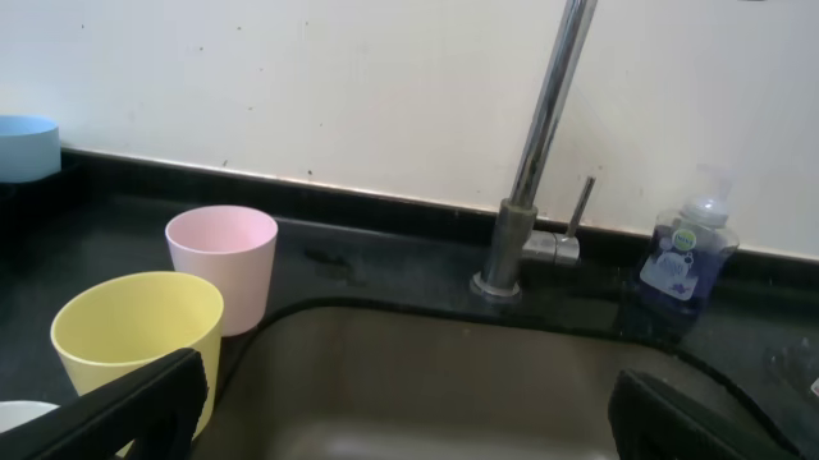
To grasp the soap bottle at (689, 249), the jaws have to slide right.
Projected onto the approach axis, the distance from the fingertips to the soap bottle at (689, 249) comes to 0.308 m.
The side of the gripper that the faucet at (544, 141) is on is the right.
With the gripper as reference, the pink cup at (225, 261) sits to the left.
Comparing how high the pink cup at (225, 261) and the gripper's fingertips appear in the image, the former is higher.
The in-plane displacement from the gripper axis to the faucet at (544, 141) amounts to 0.114 m right and 0.026 m down.
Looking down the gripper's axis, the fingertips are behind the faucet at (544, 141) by 0.296 m.
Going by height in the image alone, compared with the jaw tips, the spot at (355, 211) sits higher.
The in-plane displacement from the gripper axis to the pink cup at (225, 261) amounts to 0.126 m left and 0.073 m down.
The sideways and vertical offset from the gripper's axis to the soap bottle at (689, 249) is 0.285 m right and 0.142 m down.
